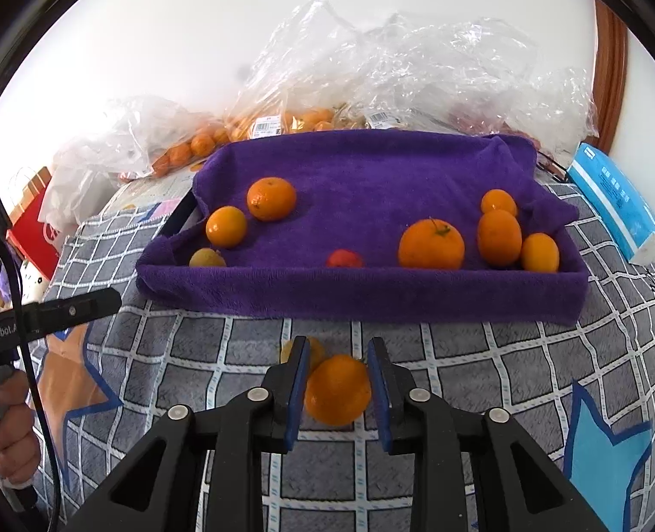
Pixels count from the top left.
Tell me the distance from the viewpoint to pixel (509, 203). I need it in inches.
about 6.9 inches
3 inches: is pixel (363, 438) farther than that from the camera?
yep
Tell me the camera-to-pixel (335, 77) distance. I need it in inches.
about 12.0 inches
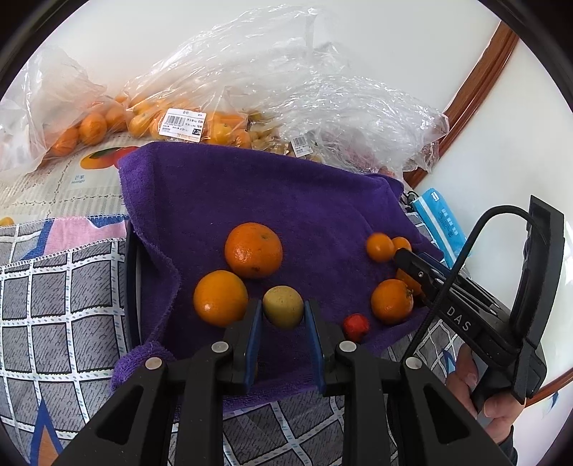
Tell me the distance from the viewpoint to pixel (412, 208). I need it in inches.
about 15.3 inches
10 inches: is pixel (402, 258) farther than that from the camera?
nope
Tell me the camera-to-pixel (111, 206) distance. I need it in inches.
about 5.7 inches
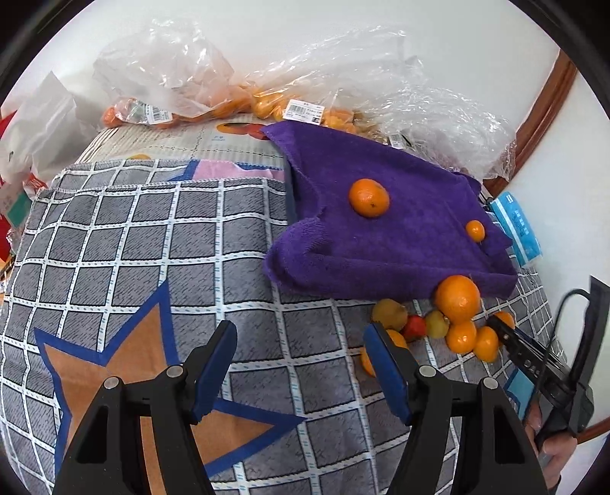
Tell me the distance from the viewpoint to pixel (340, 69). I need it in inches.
about 10.4 inches
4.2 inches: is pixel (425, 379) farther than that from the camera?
nope
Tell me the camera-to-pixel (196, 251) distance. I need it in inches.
about 6.4 inches
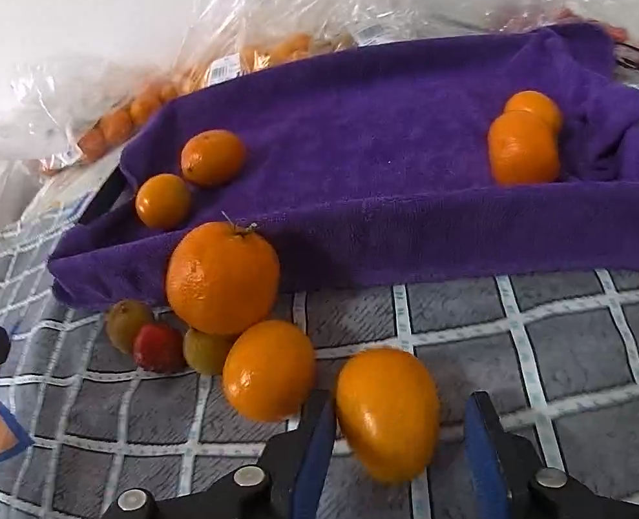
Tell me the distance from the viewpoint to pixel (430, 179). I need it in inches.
about 7.6 inches
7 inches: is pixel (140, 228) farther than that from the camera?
yep
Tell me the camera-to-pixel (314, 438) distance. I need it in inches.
about 3.6 inches
